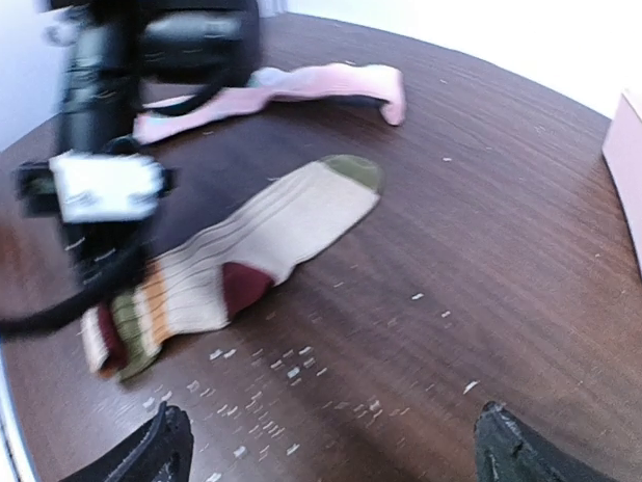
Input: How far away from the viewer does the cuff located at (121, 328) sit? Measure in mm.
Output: Roughly 205 millimeters from the viewpoint.
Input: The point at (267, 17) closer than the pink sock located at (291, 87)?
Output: nope
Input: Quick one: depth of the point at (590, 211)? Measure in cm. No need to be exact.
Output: The camera is 25 centimeters from the point at (590, 211).
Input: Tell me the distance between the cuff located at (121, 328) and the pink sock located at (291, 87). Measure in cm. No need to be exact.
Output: 30 centimeters
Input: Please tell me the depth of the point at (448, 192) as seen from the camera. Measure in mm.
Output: I'd say 276 millimeters.
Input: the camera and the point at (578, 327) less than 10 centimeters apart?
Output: nope
